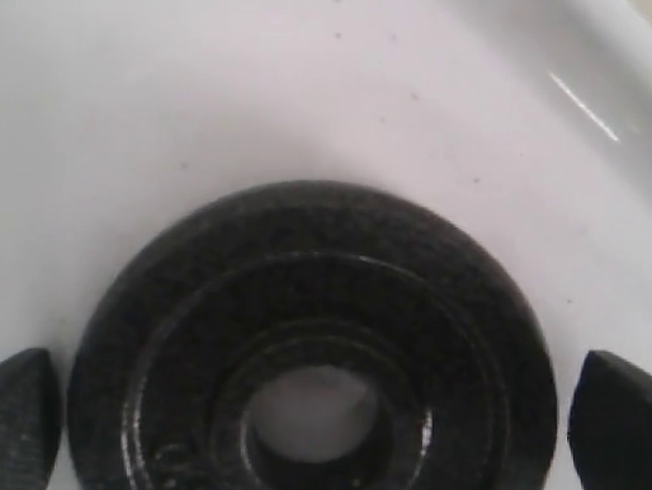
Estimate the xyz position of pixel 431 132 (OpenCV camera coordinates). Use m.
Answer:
(0.020, -0.021, 0.116)

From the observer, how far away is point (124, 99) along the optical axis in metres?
0.110

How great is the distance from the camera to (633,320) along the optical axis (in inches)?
5.10

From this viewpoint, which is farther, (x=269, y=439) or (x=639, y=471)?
(x=269, y=439)

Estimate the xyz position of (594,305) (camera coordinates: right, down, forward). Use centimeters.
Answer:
(5.4, 1.2, 12.8)

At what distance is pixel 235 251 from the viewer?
104 mm

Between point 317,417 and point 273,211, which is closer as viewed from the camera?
point 273,211

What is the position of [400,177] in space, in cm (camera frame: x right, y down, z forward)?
(1.4, -1.3, 11.8)

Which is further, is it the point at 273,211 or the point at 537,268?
the point at 537,268

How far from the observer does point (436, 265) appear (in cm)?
10.9

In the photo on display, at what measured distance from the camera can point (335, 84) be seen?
0.370 feet

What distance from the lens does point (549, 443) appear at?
0.120 m

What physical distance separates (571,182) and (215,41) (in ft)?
0.235

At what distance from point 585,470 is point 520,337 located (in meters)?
0.027

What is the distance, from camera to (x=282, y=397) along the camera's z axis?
123 mm

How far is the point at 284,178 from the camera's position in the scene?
11.6cm

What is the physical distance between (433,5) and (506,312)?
0.184 feet

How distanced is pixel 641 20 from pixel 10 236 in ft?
0.390

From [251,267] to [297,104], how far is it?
31 mm

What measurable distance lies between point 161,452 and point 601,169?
9.7cm

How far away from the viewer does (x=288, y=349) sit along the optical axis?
111mm
